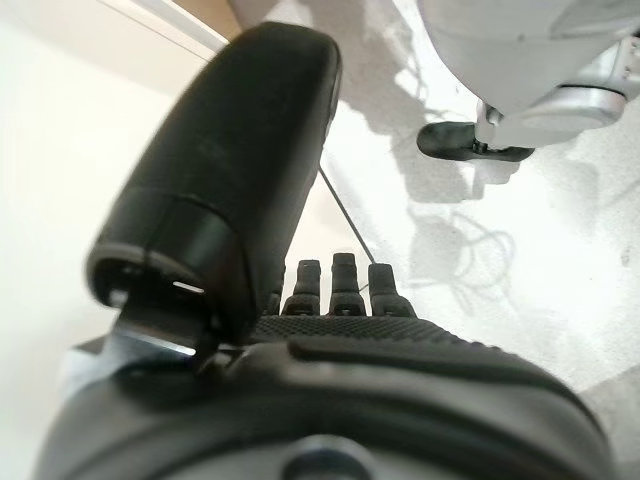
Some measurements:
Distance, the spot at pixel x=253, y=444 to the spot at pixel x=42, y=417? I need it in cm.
17.4
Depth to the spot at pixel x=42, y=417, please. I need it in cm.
15.5
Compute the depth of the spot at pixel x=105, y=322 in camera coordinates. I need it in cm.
20.6
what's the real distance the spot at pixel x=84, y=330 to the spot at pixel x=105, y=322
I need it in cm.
1.5
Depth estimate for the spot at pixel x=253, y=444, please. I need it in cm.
4.9
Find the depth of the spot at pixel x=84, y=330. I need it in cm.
19.2
